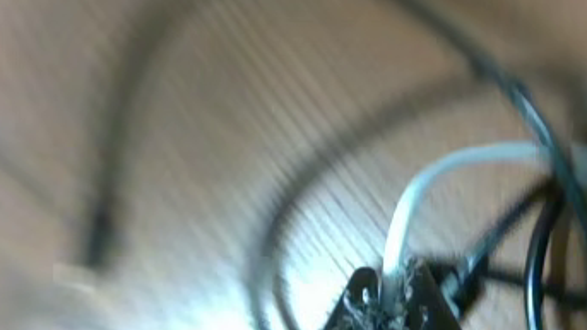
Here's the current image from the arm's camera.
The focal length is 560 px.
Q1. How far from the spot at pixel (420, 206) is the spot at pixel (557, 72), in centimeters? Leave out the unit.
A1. 5.7

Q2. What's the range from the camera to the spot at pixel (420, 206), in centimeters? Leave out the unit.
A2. 16.7

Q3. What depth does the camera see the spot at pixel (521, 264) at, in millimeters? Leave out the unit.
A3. 155

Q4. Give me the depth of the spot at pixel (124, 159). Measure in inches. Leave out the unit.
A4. 8.3

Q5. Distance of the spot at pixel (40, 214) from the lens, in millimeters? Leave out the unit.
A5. 224

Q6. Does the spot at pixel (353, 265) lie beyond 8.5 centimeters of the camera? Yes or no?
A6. Yes.

